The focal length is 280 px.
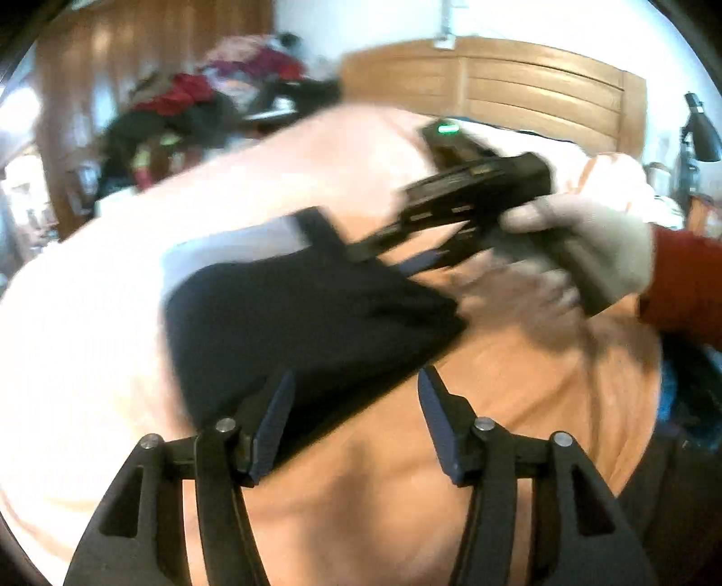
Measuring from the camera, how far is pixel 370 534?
92 millimetres

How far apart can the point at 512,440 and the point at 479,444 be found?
0.010 metres

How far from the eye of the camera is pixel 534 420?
132 mm

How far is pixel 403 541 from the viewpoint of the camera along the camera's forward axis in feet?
0.293

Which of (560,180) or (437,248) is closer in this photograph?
(437,248)

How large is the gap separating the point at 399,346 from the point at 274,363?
77 mm

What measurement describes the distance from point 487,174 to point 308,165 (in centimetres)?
59.5

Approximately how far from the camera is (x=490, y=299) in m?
0.225

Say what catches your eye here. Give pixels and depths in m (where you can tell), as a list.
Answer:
- grey band (235, 248)
- wooden headboard (519, 90): 0.609 m
- small black garment (307, 307)
- orange bedspread (406, 496): 0.106 m
- red sleeve (686, 280)

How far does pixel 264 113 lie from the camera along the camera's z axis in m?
1.091

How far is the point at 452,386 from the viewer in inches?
6.21

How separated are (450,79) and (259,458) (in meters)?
1.217

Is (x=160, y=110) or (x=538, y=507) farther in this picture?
(x=160, y=110)

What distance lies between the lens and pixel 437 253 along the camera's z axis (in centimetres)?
21.0

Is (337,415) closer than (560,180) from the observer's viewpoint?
Yes

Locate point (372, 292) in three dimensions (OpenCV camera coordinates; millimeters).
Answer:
(9, -9, 206)

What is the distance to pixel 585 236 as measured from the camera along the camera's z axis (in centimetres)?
11.3

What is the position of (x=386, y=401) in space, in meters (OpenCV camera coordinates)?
(0.015, 0.055, 0.151)
